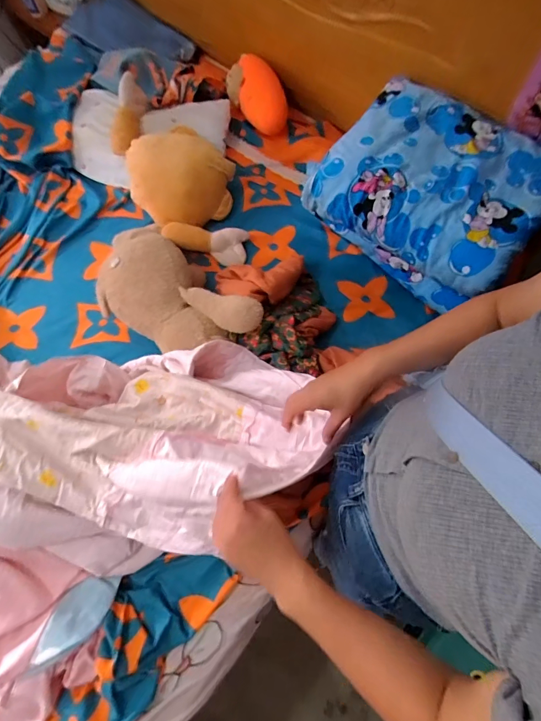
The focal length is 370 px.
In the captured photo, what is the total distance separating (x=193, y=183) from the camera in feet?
3.476

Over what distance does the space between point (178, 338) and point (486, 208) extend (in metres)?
0.770

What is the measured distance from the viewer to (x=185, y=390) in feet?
2.532

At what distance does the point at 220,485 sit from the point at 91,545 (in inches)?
16.56

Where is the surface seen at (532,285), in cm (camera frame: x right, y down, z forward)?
(27.4, -7.9, 37.0)

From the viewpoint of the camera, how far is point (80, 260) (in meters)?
1.112

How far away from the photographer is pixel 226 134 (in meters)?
1.220

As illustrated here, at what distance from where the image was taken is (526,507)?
0.221m

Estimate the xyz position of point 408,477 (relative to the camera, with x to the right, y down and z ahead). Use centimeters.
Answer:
(11.5, 9.6, 30.6)

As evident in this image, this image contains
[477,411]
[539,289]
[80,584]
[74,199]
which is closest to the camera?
[477,411]

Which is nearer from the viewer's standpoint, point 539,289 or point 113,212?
point 539,289

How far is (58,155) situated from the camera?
3.815 feet

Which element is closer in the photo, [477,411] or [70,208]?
[477,411]

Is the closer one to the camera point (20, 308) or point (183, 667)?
point (183, 667)

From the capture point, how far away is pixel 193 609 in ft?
2.588

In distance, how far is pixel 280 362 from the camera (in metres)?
0.850

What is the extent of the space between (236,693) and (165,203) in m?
1.390

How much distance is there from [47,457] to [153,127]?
101.0 cm

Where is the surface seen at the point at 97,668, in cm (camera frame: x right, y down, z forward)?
(-30.3, 54.4, 71.0)

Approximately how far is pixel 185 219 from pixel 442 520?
105.5 centimetres

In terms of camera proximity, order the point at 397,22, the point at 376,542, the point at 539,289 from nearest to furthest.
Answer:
1. the point at 539,289
2. the point at 376,542
3. the point at 397,22

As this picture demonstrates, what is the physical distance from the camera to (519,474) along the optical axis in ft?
0.756

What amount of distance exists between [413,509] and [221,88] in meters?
1.466
